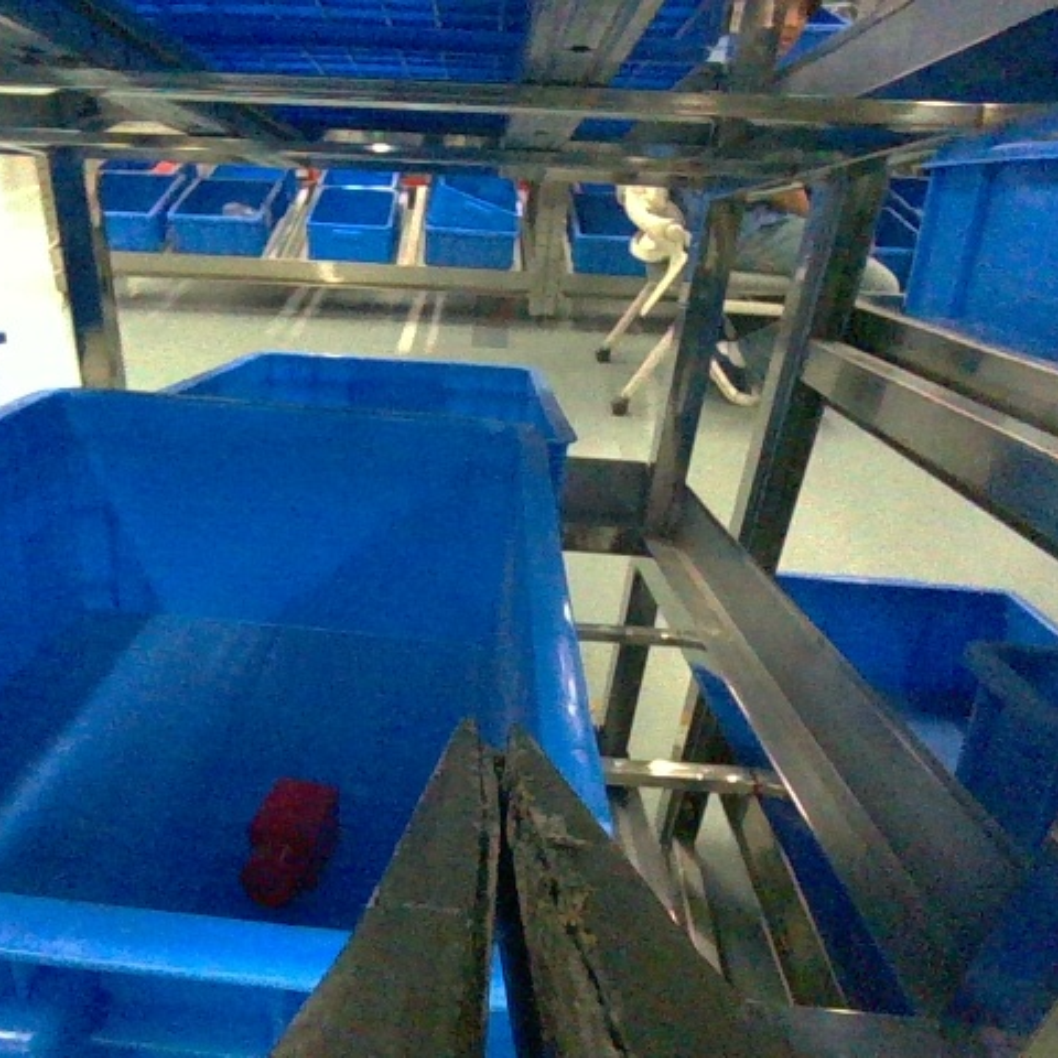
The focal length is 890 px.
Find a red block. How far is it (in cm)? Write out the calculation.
Position in the image: (287, 838)
Endpoints: (279, 907), (303, 782)
Apparent size = √((303 − 279)² + (907 − 782)²) = 127 px
Actual size ≈ 5.9 cm
Distance = focal length × actual size / apparent size = 890 × 5.9 / 127 = 41.3 cm
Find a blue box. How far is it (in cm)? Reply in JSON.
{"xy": [18, 926], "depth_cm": 17.1}
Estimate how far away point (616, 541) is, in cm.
101.9
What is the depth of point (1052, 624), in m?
1.078
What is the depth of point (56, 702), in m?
0.535
